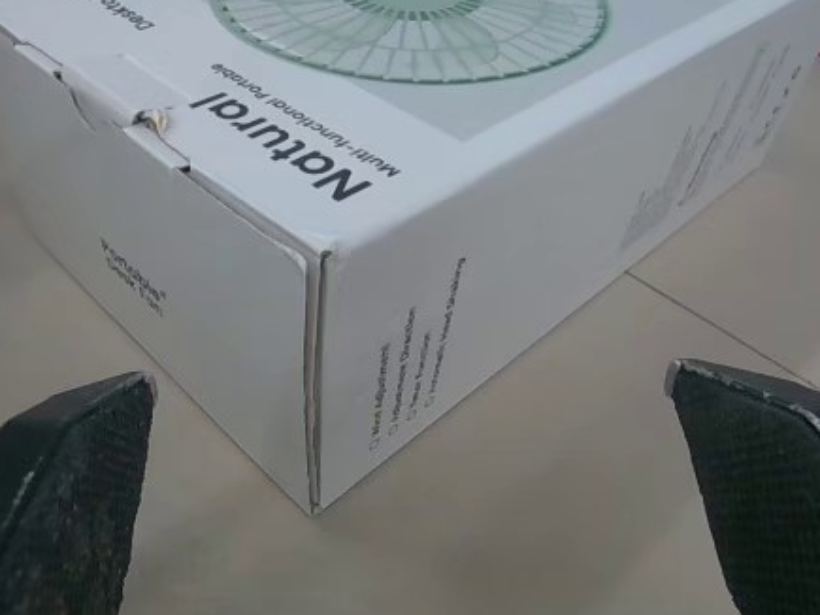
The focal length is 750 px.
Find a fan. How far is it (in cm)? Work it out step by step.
Position in the image: (387, 0)
Edges: (212, 2), (604, 2)
Size in pixels = 604 - 212 = 392 px
Real size ≈ 11.0 cm
Distance from the camera = focal length × real size / size in pixels = 750 × 11.0 / 392 = 21.0 cm
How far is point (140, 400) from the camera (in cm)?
9.7
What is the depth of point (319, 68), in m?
0.18
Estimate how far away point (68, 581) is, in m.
0.07
